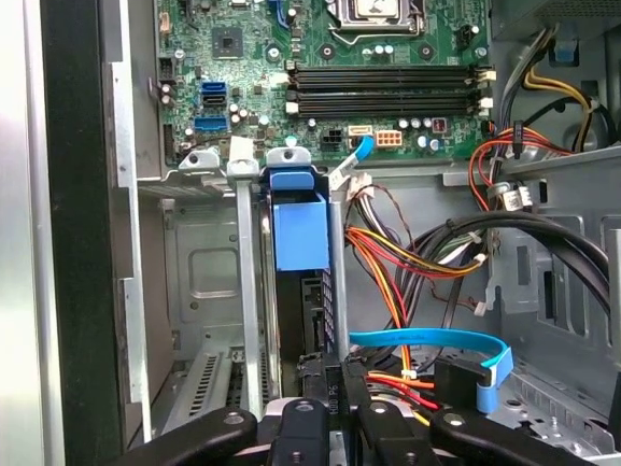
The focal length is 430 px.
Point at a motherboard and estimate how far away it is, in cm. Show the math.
Position in the image: (318, 51)
Edges: (159, 57), (487, 50)
Span in the image = √((487 − 159)² + (57 − 50)²) = 328 px
Physical span ≈ 24.6 cm
Distance from the camera = focal length × physical span / span in the image = 430 × 24.6 / 328 = 32.2 cm
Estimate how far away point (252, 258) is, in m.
0.169
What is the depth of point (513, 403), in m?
0.243
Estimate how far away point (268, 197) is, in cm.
17.3
